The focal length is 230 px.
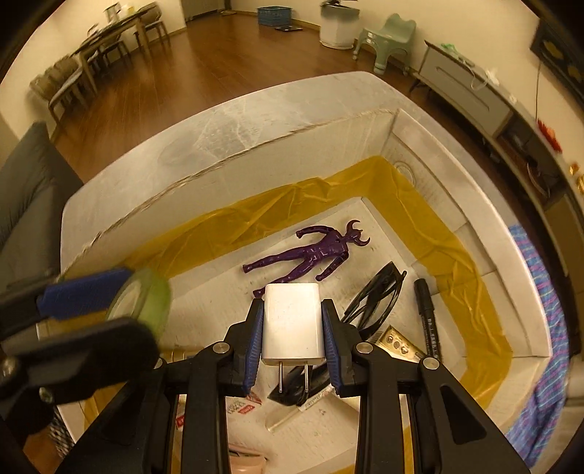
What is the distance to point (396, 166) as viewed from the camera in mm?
157

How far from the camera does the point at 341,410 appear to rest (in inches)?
6.25

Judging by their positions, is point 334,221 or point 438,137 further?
point 438,137

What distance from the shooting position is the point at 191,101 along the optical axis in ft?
3.455

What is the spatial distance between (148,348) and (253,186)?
105mm

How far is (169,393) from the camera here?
2.29 inches

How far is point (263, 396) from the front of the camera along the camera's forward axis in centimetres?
16.4

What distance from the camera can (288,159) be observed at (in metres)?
0.123

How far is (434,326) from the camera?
0.160 metres

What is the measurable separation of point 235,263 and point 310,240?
0.237 ft

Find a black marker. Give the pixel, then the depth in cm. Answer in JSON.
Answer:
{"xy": [429, 321], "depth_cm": 16.5}

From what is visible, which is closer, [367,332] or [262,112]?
[367,332]

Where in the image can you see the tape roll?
(146, 303)

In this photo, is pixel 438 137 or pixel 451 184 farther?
pixel 438 137

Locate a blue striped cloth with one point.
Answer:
(556, 340)

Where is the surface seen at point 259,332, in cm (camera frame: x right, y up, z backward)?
(-1.5, -3.9, -9.9)

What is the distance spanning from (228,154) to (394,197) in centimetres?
20.4

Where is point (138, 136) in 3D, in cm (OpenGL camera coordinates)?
(-89.1, 64.1, -95.9)

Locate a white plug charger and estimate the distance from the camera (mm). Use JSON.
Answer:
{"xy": [292, 321], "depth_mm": 107}

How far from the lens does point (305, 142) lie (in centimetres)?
11.7

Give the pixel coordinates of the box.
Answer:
(234, 153)

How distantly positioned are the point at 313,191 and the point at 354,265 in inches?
3.22
